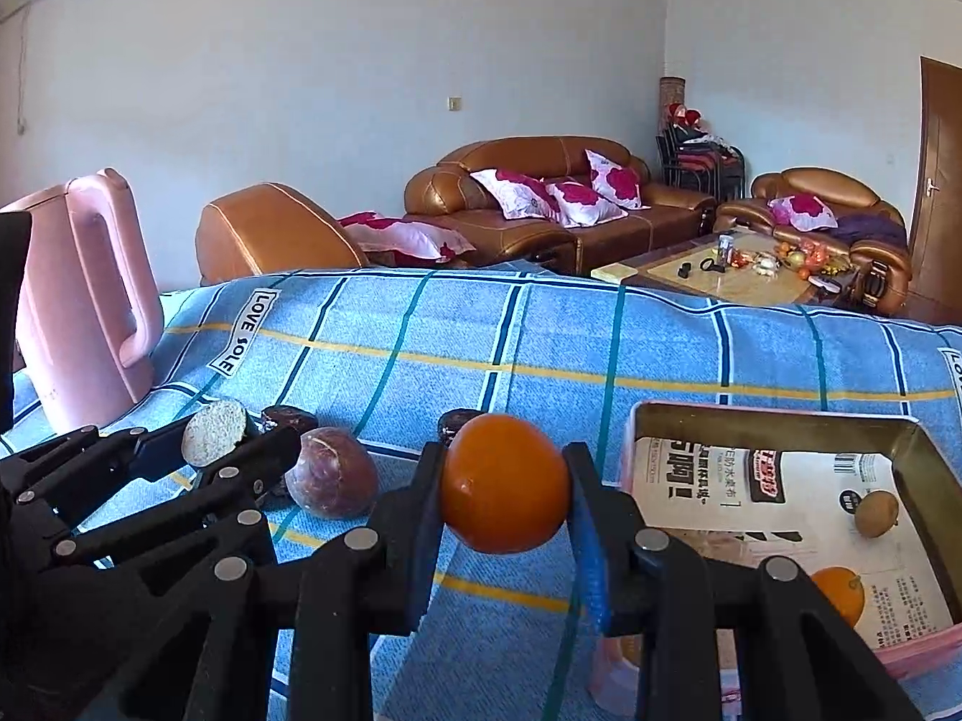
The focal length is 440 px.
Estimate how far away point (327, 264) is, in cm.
100.1
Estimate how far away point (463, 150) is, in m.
2.517
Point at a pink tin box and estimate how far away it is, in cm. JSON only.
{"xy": [869, 434], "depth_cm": 19.9}
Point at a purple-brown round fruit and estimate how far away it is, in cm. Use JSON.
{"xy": [334, 482], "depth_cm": 19.4}
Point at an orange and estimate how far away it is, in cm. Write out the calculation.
Location: (505, 492)
Endpoints: (441, 483), (568, 483)
Size in pixels = 568 - 441 = 127 px
Physical size ≈ 3.0 cm
Depth = focal length × physical size / size in pixels = 440 × 3.0 / 127 = 10.4 cm
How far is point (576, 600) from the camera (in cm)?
17.0
